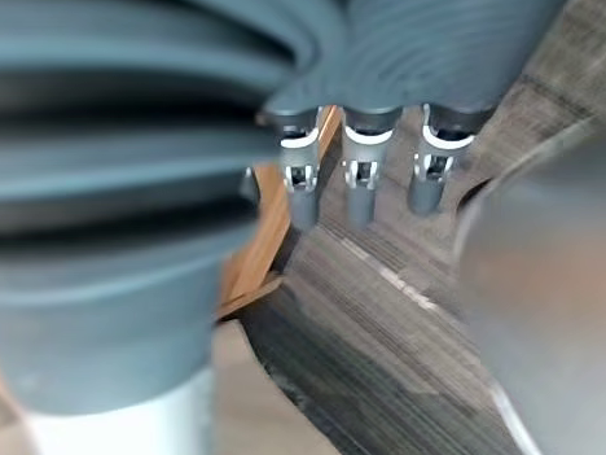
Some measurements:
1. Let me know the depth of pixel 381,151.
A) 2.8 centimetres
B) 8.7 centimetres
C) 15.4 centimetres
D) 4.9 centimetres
C) 15.4 centimetres
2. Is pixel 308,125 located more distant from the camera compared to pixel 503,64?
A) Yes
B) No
A) Yes
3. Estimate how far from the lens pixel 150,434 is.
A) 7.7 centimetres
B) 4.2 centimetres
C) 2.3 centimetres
A) 7.7 centimetres
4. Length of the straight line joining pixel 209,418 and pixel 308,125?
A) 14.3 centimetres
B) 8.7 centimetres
B) 8.7 centimetres
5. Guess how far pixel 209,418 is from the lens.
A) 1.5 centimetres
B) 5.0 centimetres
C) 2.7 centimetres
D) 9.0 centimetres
D) 9.0 centimetres
